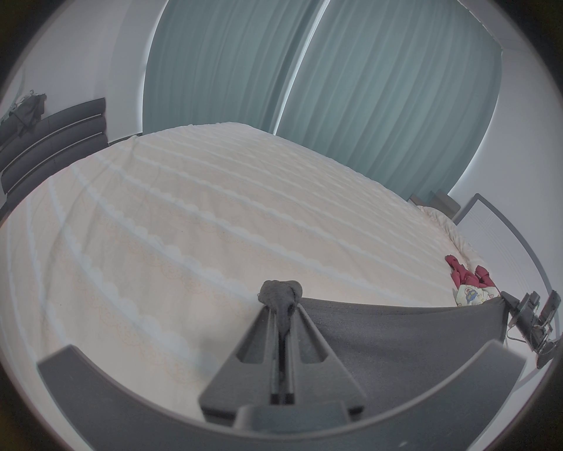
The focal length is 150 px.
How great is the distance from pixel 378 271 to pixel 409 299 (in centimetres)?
8.7

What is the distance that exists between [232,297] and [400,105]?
1.51m

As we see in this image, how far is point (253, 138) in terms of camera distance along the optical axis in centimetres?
64.4

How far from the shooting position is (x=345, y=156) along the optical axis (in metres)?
1.12

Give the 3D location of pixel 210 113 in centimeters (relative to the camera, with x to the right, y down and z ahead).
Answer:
(-60.8, -97.3, 106.9)

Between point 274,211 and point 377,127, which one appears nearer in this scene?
point 274,211

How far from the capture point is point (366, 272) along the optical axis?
0.24m

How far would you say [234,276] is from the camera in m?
0.16

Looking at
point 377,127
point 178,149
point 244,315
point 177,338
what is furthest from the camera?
point 377,127

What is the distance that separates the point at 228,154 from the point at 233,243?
33.2 cm

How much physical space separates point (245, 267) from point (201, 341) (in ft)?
0.30

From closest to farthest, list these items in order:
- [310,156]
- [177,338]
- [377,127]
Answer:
[177,338]
[310,156]
[377,127]

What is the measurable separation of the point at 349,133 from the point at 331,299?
1.25 meters

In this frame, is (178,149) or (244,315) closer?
(244,315)

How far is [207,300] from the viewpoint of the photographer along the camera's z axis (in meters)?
0.13

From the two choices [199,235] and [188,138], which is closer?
[199,235]

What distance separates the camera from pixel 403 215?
23.33 inches

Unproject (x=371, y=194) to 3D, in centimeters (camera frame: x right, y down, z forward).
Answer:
(40.2, -13.6, 60.9)

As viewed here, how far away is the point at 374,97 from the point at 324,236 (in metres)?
1.25

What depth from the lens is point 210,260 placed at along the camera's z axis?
16.4cm

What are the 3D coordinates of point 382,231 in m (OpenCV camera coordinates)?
(0.283, 0.017, 0.375)

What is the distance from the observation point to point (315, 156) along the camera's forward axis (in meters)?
0.75

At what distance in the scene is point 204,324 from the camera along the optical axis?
115 millimetres
